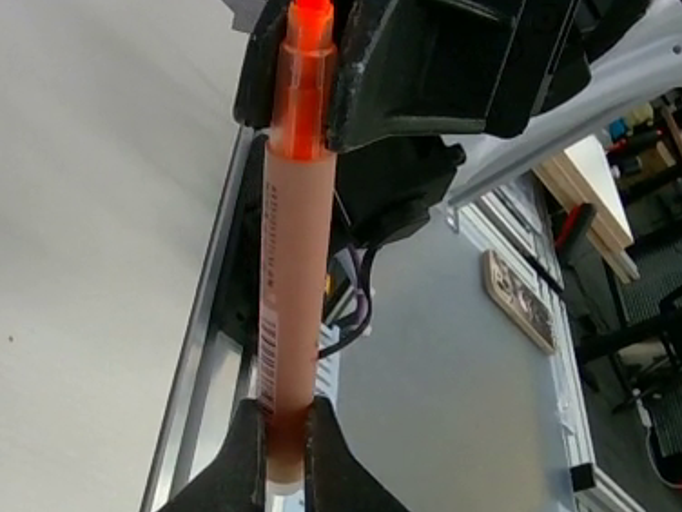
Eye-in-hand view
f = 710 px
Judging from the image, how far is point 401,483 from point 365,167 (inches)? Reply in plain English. It comes to 9.4 inches.
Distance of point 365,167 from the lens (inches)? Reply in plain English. Looks like 16.7 inches.
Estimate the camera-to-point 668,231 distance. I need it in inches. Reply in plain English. 178.5 inches.
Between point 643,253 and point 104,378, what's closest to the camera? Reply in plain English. Point 104,378 is nearer the lens.
